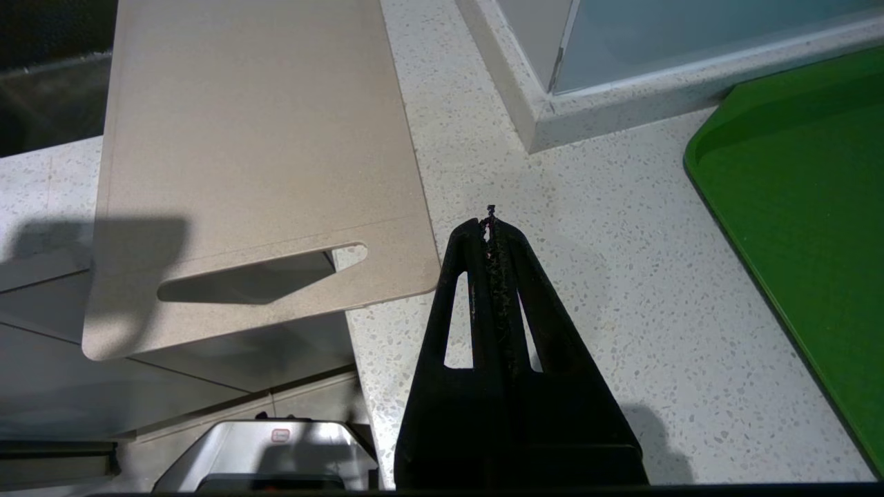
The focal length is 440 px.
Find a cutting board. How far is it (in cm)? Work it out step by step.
Location: (248, 159)
Opposite edges: (99, 180), (420, 180)
Size in pixels = 420 − 99 = 321 px
Actual size ≈ 25.2 cm
Distance = focal length × actual size ÷ size in pixels = 440 × 25.2 ÷ 321 = 34.5 cm
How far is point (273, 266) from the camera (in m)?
0.318
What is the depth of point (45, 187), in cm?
35.2
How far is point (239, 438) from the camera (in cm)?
83.9
